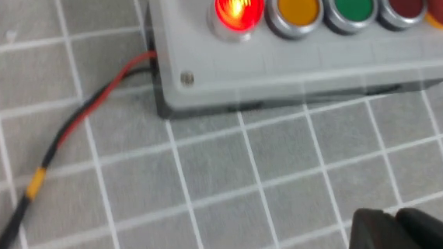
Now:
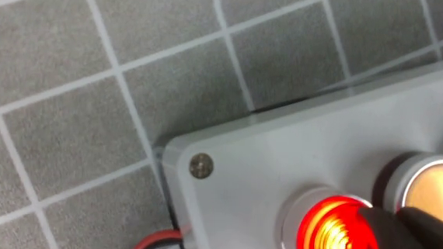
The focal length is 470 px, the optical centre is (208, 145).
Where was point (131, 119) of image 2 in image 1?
[133, 1]
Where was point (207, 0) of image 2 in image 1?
out of view
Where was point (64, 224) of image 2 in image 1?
[82, 53]
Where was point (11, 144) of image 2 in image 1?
out of view
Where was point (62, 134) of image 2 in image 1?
[89, 0]
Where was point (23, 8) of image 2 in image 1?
out of view
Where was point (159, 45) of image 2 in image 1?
out of view
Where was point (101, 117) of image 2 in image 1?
out of view
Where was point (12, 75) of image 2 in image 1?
out of view
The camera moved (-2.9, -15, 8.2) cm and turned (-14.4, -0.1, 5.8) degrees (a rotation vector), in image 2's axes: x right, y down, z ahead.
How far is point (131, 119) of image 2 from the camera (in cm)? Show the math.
Same point in image 1: (133, 1)
Lens distortion: small
Corrected for the turn = (133, 1) rotated by (14.4, 0.1, -5.8) degrees = (103, -132)
Disparity in y = -132 − 119 = -251 px
Pixels from centre = -132 − 145 = -277 px
Depth = (focal length × move down − pixels from centre × move ahead) / disparity = (470 × (-15) − (-277) × 8.2) / (-251) = (-7050 − (-2271.4)) / (-251) = -4778.6 / (-251) = 19.0 cm
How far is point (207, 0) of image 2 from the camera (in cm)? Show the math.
Same point in image 1: out of view, so can't triangulate
Estimated depth ≈ 19.6 cm
